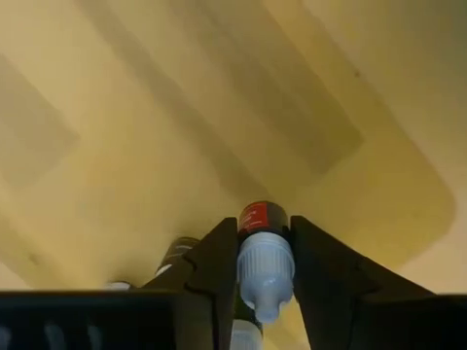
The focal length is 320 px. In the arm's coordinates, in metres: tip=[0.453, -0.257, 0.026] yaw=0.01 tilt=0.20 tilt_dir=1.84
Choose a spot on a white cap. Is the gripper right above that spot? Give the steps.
White cap: at (265, 258)
Going straight down, the gripper lands at: (267, 233)
Offset right in the image: about -0.001 m
Offset up in the image: about 0.001 m
Image right, in the arm's axes = (cos(yaw), sin(yaw)) = (cos(0.01), sin(0.01)) = (1.000, 0.010)
Image up, in the arm's axes = (-sin(yaw), cos(yaw)) = (-0.010, 1.000)
Move = offset right * image right + offset up * image up = -0.001 * (1.000, 0.010) + 0.001 * (-0.010, 1.000) = (-0.001, 0.001) m
Goal = tip + move = (0.453, -0.257) + (-0.001, 0.001) = (0.452, -0.256) m
Distance to move = sqrt((-0.001)^2 + 0.001^2) = 0.001 m
Lined up (within 0.02 m)? 0.001 < 0.02, so yes
